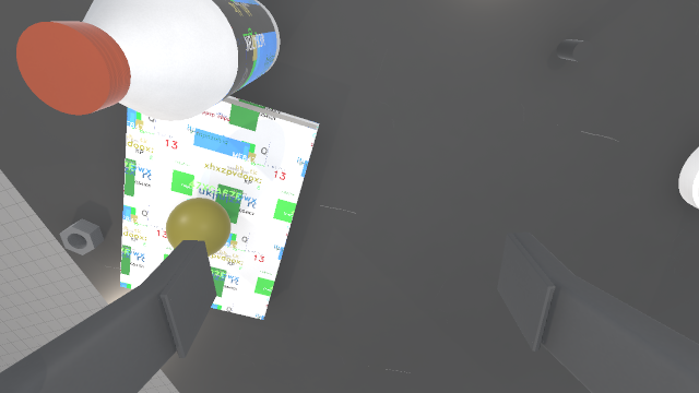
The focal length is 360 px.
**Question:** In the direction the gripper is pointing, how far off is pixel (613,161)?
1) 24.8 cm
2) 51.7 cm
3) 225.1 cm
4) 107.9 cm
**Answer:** 1

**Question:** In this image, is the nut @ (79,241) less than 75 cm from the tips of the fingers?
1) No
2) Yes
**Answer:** 2

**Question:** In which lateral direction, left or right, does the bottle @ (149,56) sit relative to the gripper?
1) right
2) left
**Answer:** 2

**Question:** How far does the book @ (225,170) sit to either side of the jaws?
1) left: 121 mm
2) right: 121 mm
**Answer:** 1

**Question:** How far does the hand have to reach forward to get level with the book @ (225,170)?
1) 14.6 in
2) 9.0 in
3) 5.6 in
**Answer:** 2

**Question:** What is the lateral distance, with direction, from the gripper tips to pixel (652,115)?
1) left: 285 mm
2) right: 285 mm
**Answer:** 2

